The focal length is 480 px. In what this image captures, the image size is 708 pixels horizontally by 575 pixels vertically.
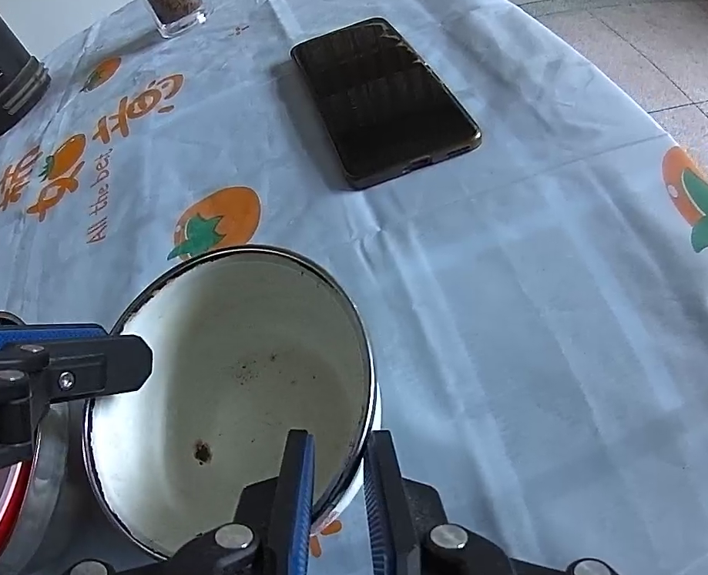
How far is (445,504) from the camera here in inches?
5.97

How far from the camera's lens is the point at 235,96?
317mm

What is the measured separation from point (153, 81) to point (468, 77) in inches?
11.00

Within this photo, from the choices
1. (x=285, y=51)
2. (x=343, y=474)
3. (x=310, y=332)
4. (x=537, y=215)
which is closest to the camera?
(x=343, y=474)

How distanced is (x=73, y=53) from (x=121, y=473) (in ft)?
2.121

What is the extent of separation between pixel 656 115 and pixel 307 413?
166.2 centimetres

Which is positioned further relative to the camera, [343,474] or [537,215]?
[537,215]

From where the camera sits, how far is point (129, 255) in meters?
0.256

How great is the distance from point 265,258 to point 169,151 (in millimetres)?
188

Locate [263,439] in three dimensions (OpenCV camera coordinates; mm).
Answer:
(-33, 55, 164)

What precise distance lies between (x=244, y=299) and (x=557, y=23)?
2094mm

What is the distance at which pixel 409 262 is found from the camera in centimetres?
20.7

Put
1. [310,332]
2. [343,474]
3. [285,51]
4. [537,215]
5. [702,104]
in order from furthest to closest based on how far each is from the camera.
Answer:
[702,104]
[285,51]
[537,215]
[310,332]
[343,474]

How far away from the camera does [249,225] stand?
0.243m

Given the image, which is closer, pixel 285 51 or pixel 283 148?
pixel 283 148

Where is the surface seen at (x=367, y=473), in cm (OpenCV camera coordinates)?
(0.4, 4.4, 10.6)

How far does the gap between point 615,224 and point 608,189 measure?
21 mm

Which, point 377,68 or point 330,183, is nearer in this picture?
point 330,183

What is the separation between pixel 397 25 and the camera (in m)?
0.318

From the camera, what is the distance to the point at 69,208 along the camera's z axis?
1.006 ft

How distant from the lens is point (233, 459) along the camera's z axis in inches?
6.42

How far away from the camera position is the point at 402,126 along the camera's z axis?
0.807 ft

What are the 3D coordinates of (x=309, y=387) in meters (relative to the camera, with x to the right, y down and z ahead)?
(-0.015, 0.035, 0.161)
